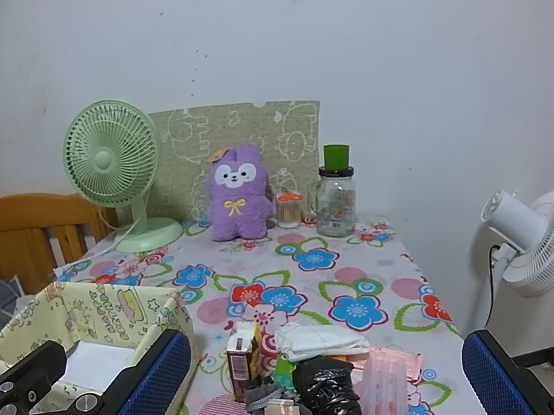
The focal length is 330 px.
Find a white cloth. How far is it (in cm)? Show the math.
Location: (297, 341)
Edge pixels: (276, 344), (360, 334)
Span in pixels = sqrt((360 - 276)**2 + (344 - 334)**2) = 85 px
True span ~ 8.8 cm
Distance from the camera = focal length * true span / span in pixels = 330 * 8.8 / 85 = 34.2 cm
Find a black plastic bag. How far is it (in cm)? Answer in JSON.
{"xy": [321, 379], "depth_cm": 26.2}
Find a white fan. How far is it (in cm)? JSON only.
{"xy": [545, 236], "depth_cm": 63.8}
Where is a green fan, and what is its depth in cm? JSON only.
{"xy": [112, 152], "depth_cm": 49.0}
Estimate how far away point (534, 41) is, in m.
0.643
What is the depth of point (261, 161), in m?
0.746
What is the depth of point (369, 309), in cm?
44.1
